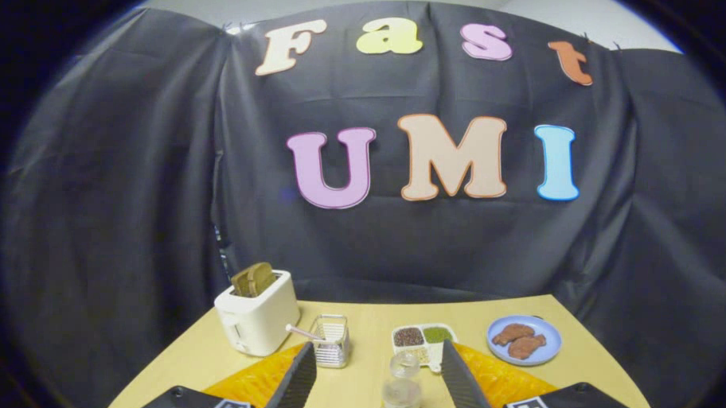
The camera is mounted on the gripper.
distance camera to the surface at (288, 130) ... 86.9 centimeters
depth reading for the surface at (341, 305) ... 72.7 centimeters
camera-to-surface at (380, 309) distance ... 68.6 centimeters
distance between the surface at (380, 309) and the surface at (341, 305) ... 12.3 centimeters
camera-to-surface at (199, 173) distance ... 81.9 centimeters
d(the surface at (386, 281), the surface at (402, 250)) ... 14.2 centimeters
